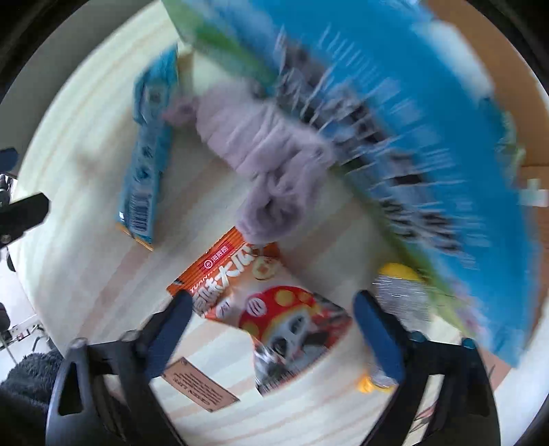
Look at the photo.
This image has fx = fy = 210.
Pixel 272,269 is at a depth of 5.1 in.
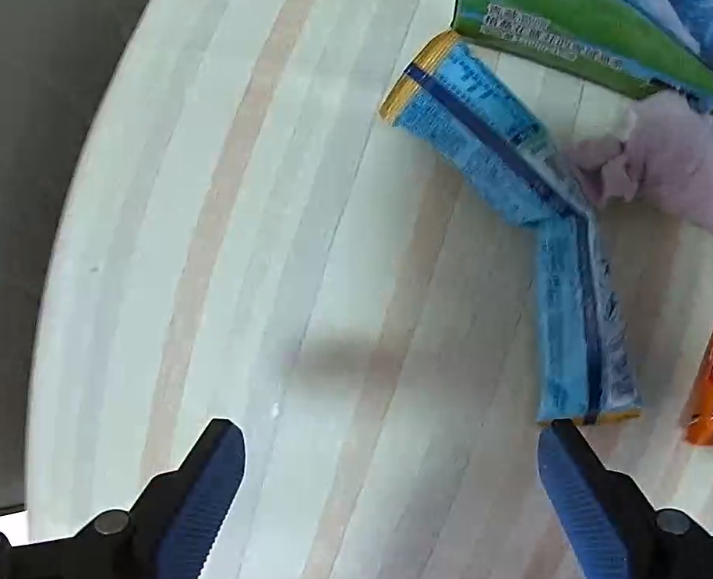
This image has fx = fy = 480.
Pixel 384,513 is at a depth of 7.1 in.
